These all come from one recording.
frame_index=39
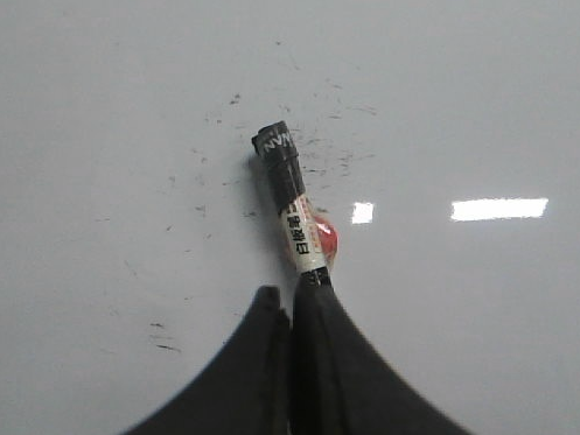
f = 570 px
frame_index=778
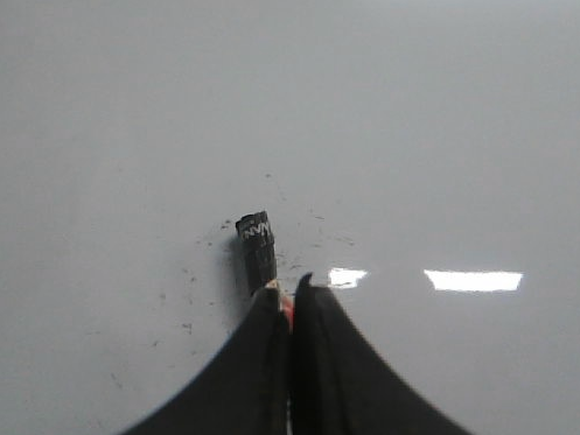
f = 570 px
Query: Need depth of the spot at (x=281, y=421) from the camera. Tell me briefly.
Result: I'd estimate 8.0 cm.
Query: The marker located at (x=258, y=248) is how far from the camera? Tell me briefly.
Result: The depth is 32.9 cm.
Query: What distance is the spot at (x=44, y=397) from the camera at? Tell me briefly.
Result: 34.3 cm or so.
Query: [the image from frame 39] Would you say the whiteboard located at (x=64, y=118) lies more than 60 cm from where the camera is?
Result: no
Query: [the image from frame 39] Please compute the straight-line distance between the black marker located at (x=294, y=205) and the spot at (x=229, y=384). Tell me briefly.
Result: Looks like 19.9 cm.
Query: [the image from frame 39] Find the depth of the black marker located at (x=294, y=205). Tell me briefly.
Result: The camera is 27.9 cm from the black marker located at (x=294, y=205).
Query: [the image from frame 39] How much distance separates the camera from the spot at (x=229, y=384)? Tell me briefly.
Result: That's 8.2 cm.
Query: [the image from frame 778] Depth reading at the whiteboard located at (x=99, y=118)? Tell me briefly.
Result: Its depth is about 37.1 cm.
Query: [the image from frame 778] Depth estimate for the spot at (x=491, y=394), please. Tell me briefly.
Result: About 34.4 cm from the camera.
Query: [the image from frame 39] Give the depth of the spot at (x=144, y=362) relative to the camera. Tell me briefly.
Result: The depth is 32.0 cm.
